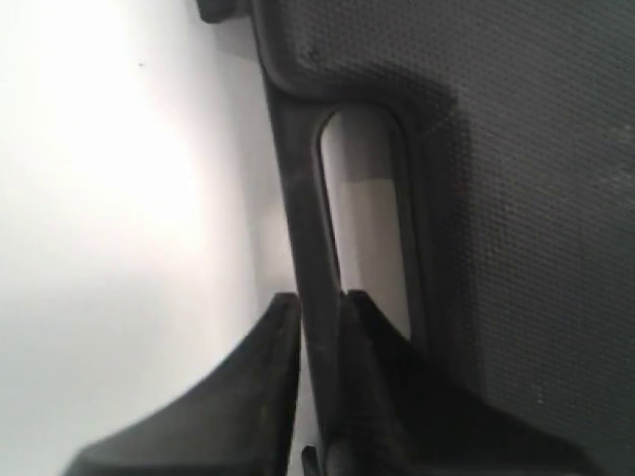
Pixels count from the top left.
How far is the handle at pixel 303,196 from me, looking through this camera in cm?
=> 13.9 cm
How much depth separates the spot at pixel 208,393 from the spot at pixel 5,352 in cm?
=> 11.6 cm
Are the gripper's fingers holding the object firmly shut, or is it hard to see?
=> It's hard to see, because the dark shapes at the bottom edge are blurry and any grip on the object isn't clear.
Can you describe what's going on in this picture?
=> A close view shows a dark, textured object with a smooth bar along one side and an elongated opening next to it, resembling a carrying handle. It rests against a plain, pale surface. Blurry dark shapes, probably the gripper's fingers, come in from the bottom edge.
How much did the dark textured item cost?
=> I can't tell its price from the photo.
